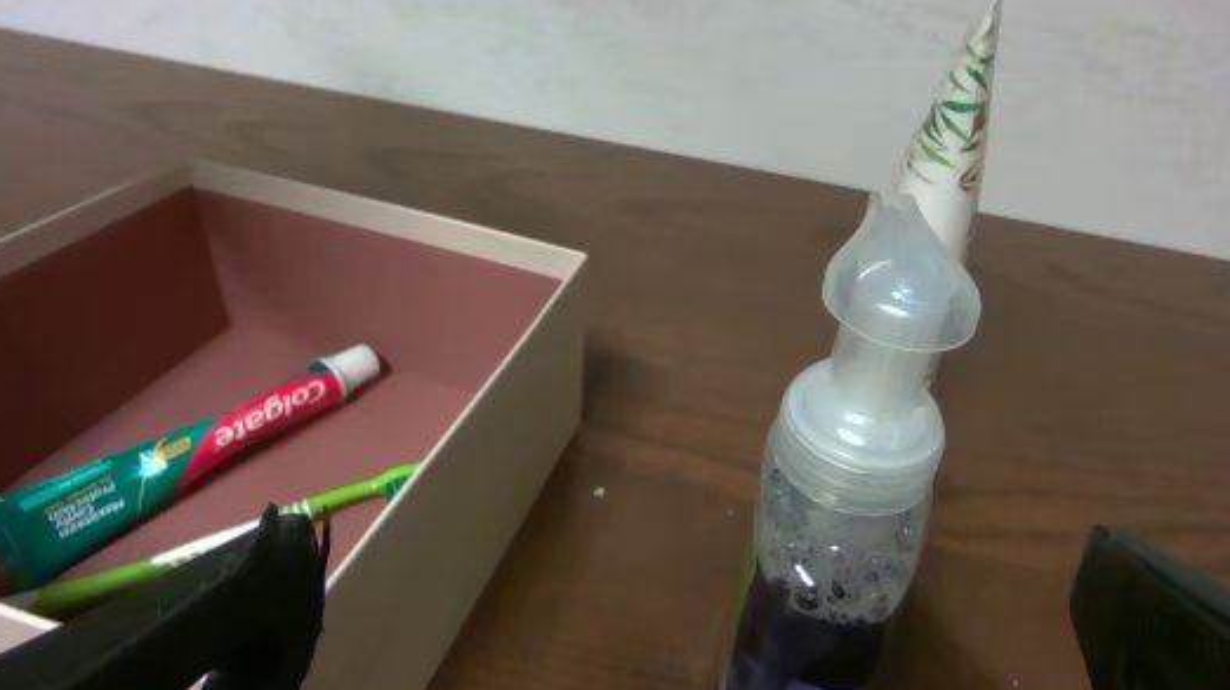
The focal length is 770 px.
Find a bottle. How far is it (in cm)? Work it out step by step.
Pixel: (856, 434)
Edges: (765, 448), (930, 488)
Apparent size = √((930 − 765)² + (488 − 448)²) = 170 px
Real size ≈ 3.9 cm
Depth = focal length × real size ÷ apparent size = 770 × 3.9 ÷ 170 = 17.7 cm
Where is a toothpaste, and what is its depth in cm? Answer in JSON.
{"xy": [45, 526], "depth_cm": 26.4}
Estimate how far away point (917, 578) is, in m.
0.305
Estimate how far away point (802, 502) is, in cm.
17.8
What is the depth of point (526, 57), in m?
0.595
